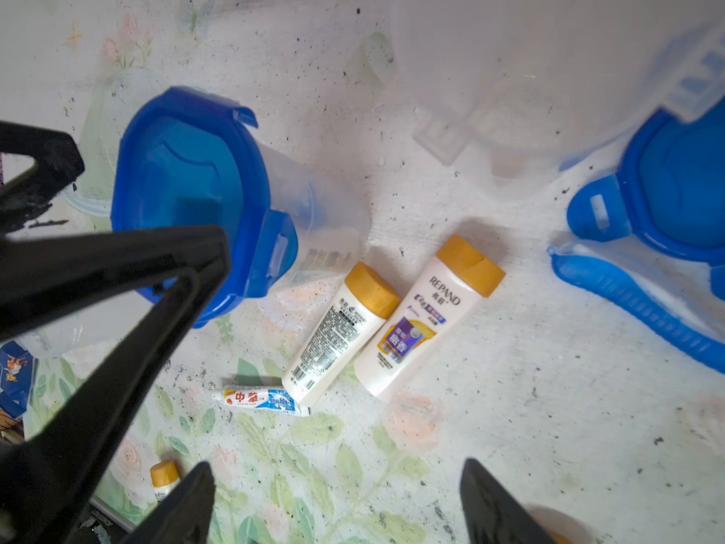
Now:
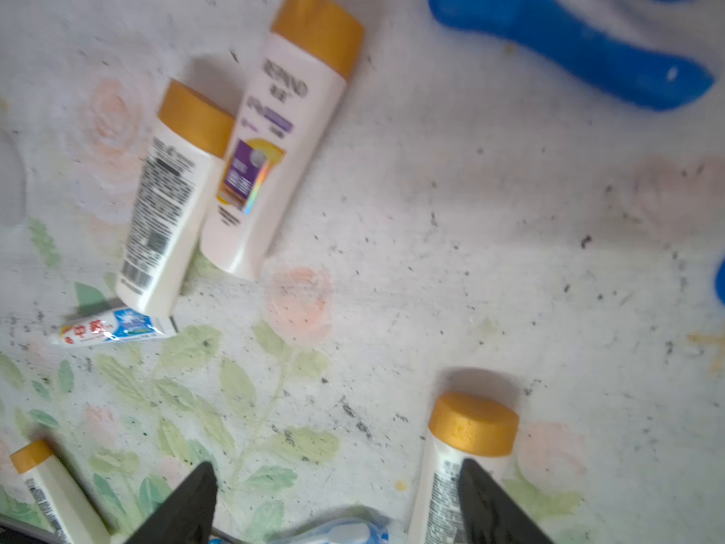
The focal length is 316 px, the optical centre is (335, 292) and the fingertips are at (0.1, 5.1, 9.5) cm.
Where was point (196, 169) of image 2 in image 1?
[365, 323]
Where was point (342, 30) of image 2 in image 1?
[492, 275]
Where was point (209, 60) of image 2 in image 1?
[382, 250]
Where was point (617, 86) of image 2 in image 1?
[689, 350]
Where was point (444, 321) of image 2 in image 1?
[532, 466]
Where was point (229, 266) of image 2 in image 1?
[375, 391]
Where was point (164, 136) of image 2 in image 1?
[348, 297]
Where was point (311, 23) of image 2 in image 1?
[471, 267]
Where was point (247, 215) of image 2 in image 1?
[399, 365]
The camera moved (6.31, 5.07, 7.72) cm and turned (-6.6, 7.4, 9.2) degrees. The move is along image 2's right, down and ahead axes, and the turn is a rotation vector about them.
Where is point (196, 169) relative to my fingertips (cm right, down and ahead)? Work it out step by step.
Same point in image 1: (365, 323)
Lens distortion: small
With the camera's turn undone = (365, 323) rotated by (6.6, -7.4, -9.2) degrees = (326, 285)
Parallax in x = 326 - 196 = 130 px
Pixels from centre = 326 - 335 = -9 px
Depth = (focal length * move right - pixels from centre * move ahead) / parallax = (316 * 6.31 - (-9) * 7.72) / 130 = (1993.96 - (-69.48)) / 130 = 2063.44 / 130 = 15.9 cm
Right of the camera: about -6.9 cm
Down from the camera: about -5.7 cm
From the fingertips = (right, down, depth) - fingertips = (-6.9, -5.7, 15.9) - (0.1, 5.1, 9.5) = (-7.0, -10.8, 6.4) cm
Between the fingers? no
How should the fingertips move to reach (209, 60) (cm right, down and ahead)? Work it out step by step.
Same point in image 1: (382, 250)
Lens distortion: small, but non-square pixels can throw off triangulation
Estimated depth: about 16.5 cm
Right of the camera: about -6.6 cm
Down from the camera: about -11.3 cm
From the fingertips = (right, down, depth) - fingertips = (-6.6, -11.3, 16.5) - (0.1, 5.1, 9.5) = (-6.7, -16.4, 7.0) cm
Between the fingers? no
